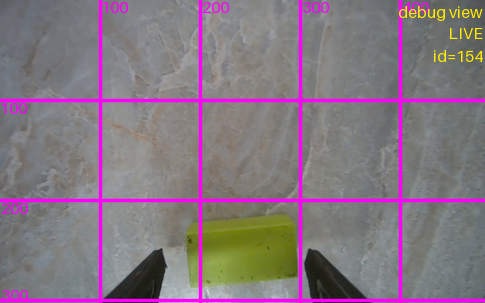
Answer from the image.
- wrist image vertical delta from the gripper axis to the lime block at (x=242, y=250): 0.2 inches up
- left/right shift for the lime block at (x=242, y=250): 0.2 inches right
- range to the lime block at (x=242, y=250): 3.7 inches
